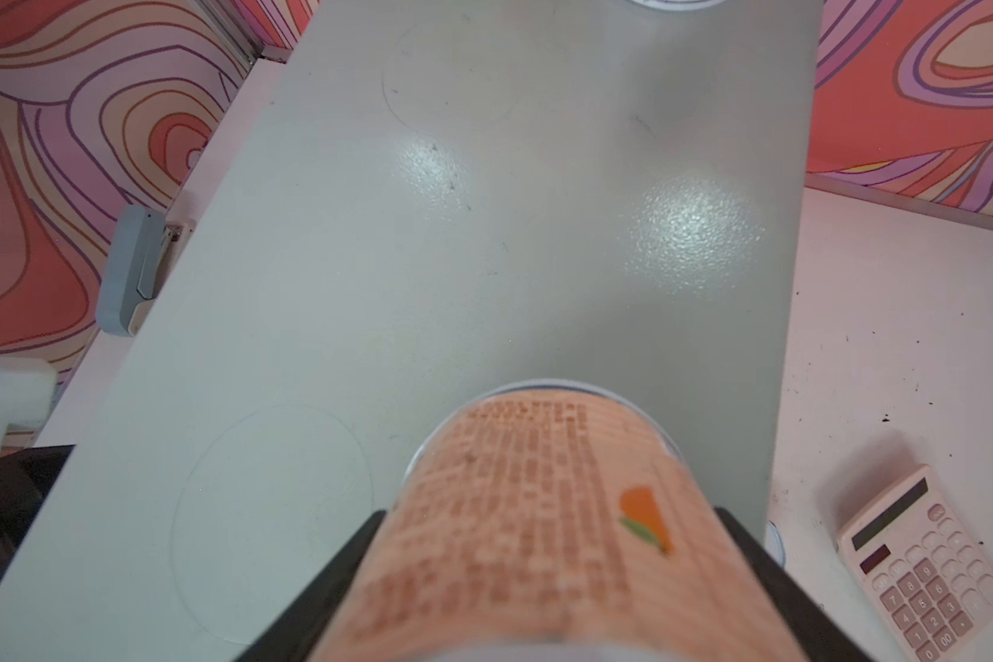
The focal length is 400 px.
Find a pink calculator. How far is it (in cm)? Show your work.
Pixel: (917, 561)
Endpoints: (871, 603), (973, 536)
Size in pixels = sqrt((973 - 871)^2 + (603 - 536)^2) = 122 px
True size: about 12.2 cm
Depth = focal length * true size / size in pixels = 400 * 12.2 / 122 = 40.0 cm
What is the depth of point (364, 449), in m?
0.124
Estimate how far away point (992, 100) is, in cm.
41.5
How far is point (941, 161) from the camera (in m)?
0.489
